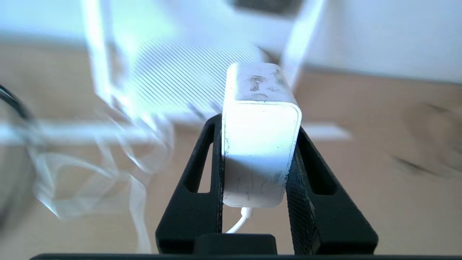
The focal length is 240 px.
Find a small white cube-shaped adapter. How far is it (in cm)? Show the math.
Location: (262, 114)
Edge pixels: (221, 133), (297, 136)
Size in pixels = sqrt((297 - 221)^2 + (136 - 133)^2) = 76 px
True size ≈ 3.0 cm
Depth = focal length * true size / size in pixels = 240 * 3.0 / 76 = 9.5 cm
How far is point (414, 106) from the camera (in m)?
0.507
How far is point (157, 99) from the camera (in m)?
0.311
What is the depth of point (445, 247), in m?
0.392
